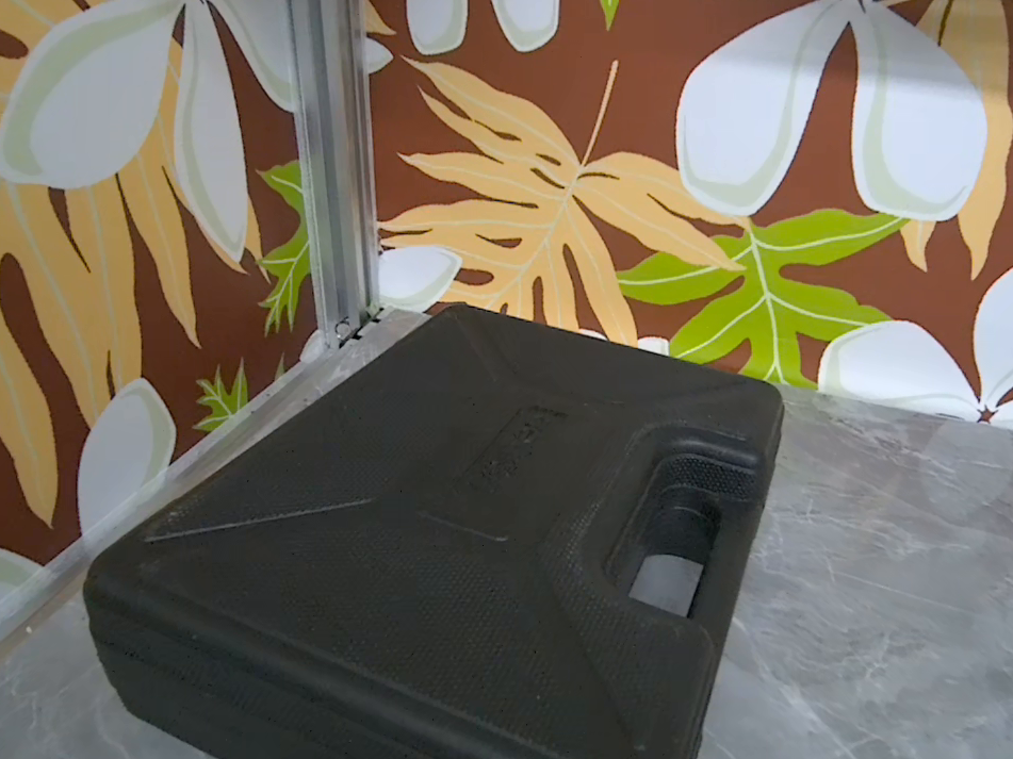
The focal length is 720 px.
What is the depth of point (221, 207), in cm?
42.4
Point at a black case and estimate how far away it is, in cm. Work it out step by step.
Position in the image: (370, 617)
Edge pixels: (147, 521), (715, 671)
Apparent size = √((715 − 147)² + (671 − 521)²) = 587 px
Actual size ≈ 18.2 cm
Depth = focal length × actual size ÷ apparent size = 720 × 18.2 ÷ 587 = 22.3 cm
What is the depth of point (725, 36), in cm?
43.0
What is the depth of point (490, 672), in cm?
19.4
